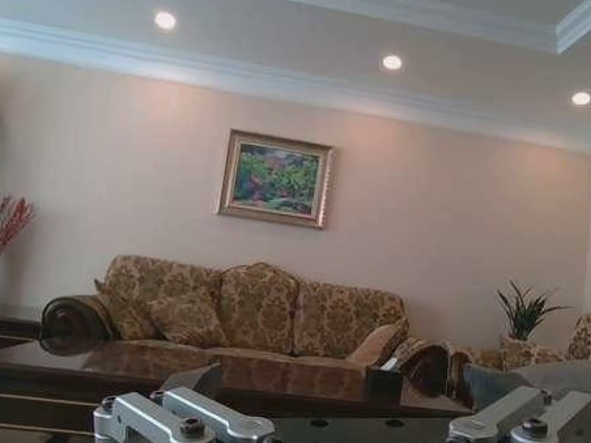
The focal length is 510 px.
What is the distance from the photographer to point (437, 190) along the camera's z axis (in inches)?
156.21

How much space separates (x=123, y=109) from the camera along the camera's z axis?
3840 mm

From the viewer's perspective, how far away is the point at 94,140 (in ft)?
12.430

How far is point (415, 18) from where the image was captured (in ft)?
9.984

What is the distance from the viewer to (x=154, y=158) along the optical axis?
3809mm

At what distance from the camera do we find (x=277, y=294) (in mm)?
3473

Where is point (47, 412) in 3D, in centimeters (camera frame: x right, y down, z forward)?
(-77.5, 59.9, 158.8)

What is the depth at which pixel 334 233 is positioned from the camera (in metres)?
3.850

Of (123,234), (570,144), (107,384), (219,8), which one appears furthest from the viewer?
(570,144)

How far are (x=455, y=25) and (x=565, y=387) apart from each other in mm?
2116

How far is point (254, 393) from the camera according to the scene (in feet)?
5.343

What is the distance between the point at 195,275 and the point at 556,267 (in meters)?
2.799

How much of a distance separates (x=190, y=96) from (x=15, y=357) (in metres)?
2.618

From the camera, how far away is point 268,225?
381.5 centimetres

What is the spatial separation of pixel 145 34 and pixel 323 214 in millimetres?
1787

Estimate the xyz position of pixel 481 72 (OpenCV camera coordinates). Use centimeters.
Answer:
(127.8, -102.1, 351.7)

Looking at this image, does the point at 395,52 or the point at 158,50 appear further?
the point at 158,50

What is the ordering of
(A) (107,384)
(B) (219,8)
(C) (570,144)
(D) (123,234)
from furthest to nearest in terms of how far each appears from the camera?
(C) (570,144) → (D) (123,234) → (B) (219,8) → (A) (107,384)

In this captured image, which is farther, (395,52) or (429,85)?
(429,85)

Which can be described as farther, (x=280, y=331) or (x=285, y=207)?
(x=285, y=207)

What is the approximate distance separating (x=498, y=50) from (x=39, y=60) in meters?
3.174

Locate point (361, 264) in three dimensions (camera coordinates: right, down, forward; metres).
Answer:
(0.498, 0.328, 3.834)

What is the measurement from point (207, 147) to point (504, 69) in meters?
2.144
